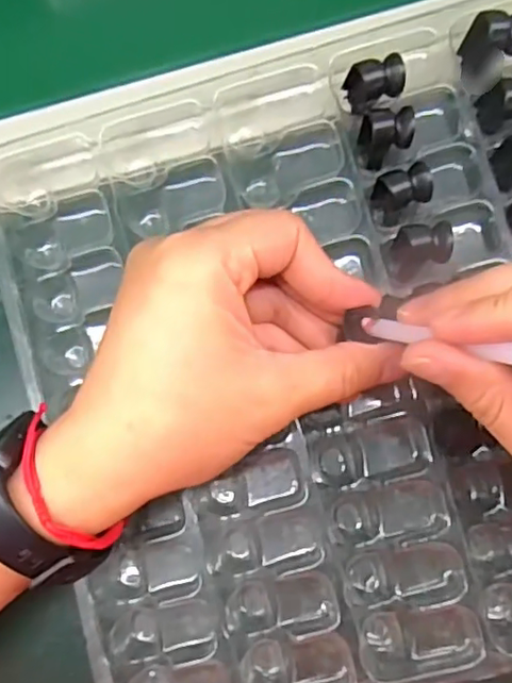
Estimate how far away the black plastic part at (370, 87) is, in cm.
26.1
